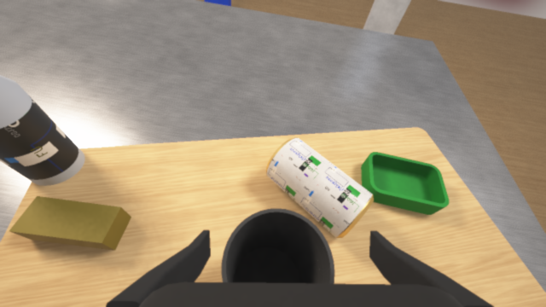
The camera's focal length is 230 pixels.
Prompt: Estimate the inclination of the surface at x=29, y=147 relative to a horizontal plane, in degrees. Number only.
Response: 90

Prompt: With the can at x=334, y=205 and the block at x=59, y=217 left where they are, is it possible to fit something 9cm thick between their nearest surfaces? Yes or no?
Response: Yes.

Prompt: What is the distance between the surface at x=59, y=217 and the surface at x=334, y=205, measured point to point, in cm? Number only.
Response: 29

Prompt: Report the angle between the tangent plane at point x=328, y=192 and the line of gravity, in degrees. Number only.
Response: 62

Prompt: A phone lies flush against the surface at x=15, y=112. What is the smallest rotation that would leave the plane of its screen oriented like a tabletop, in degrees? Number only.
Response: 90

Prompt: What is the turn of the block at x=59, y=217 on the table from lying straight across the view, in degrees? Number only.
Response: 6

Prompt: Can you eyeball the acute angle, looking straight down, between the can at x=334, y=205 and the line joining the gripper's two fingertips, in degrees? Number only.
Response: 43

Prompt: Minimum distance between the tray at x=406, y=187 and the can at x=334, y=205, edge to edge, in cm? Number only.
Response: 2

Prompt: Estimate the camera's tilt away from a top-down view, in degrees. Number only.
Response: 37

